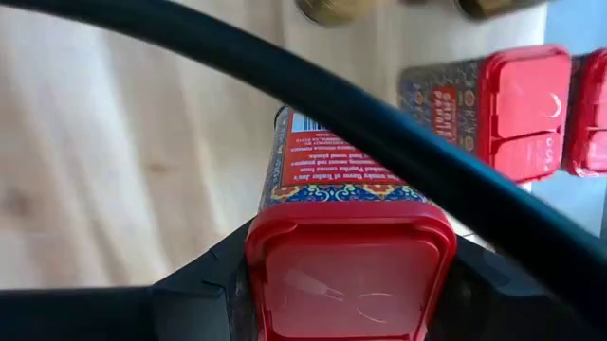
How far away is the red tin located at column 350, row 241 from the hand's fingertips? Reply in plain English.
Distance is 0.043m.
